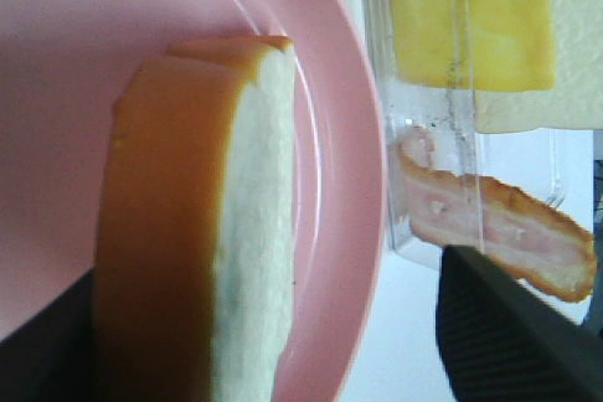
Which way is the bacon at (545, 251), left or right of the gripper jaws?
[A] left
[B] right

[B] right

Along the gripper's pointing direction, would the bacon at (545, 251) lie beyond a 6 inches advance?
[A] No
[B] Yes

[A] No

